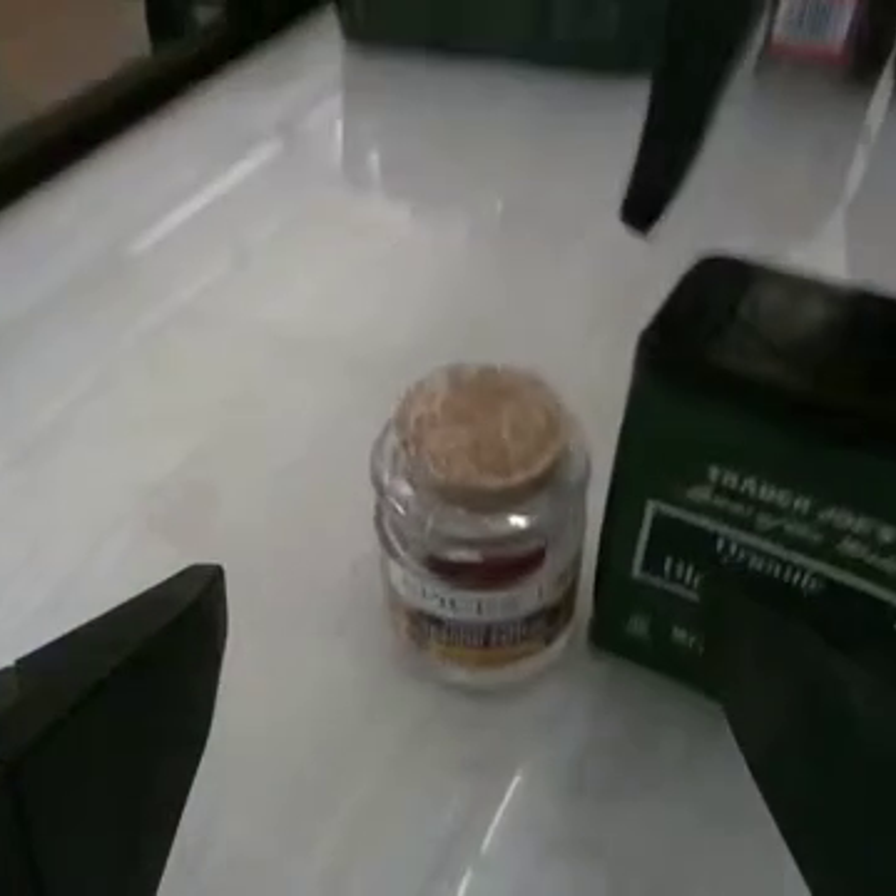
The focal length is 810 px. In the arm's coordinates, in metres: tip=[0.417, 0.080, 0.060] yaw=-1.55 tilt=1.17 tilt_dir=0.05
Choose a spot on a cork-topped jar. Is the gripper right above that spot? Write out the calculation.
Cork-topped jar: at (479, 521)
Where the gripper would land: (465, 807)
Error right in the picture ≈ 0.003 m
Error up in the picture ≈ 0.023 m
Picture right, in the arm's axes = (cos(yaw), sin(yaw)) = (cos(-1.55), sin(-1.55)) = (0.021, -1.000)
Picture up, in the arm's axes = (-sin(yaw), cos(yaw)) = (1.000, 0.021)
Move = error right × picture right + error up × picture up = 0.003 × (0.021, -1.000) + 0.023 × (1.000, 0.021) = (0.023, -0.003) m
New position = tip + move = (0.417, 0.080) + (0.023, -0.003) = (0.440, 0.077) m
Distance to move = √(0.023² + (-0.003)²) = 0.023 m
Lined up (within 0.02 m)? 0.023 ≥ 0.02, so no
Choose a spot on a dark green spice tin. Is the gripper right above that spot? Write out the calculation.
Dark green spice tin: at (847, 474)
Where the gripper would land: (465, 807)
Error right in the picture ≈ 0.050 m
Error up in the picture ≈ 0.008 m
Picture right, in the arm's axes = (cos(yaw), sin(yaw)) = (cos(-1.55), sin(-1.55)) = (0.021, -1.000)
Picture up, in the arm's axes = (-sin(yaw), cos(yaw)) = (1.000, 0.021)
Move = error right × picture right + error up × picture up = 0.050 × (0.021, -1.000) + 0.008 × (1.000, 0.021) = (0.009, -0.050) m
New position = tip + move = (0.417, 0.080) + (0.009, -0.050) = (0.426, 0.030) m
Distance to move = √(0.009² + (-0.050)²) = 0.051 m
Lined up (within 0.02 m)? 0.051 ≥ 0.02, so no
